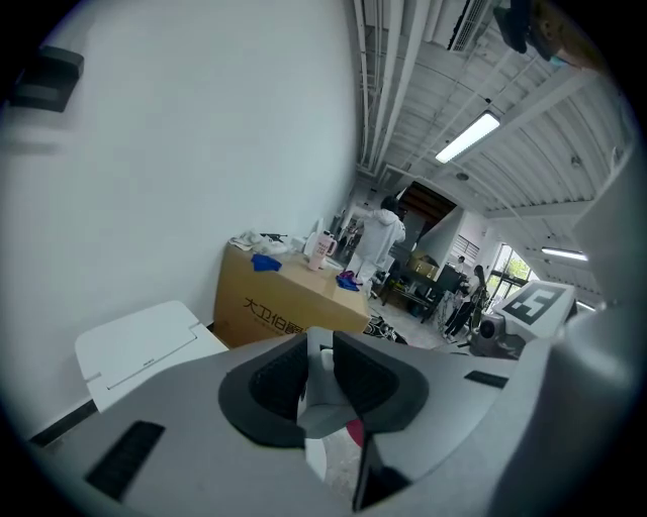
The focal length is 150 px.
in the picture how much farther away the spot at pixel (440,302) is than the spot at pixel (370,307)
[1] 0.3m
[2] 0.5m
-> [2]
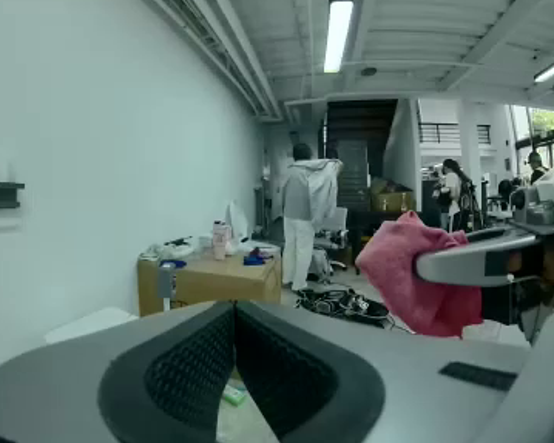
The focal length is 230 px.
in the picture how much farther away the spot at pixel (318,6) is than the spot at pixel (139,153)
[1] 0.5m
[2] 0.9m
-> [1]
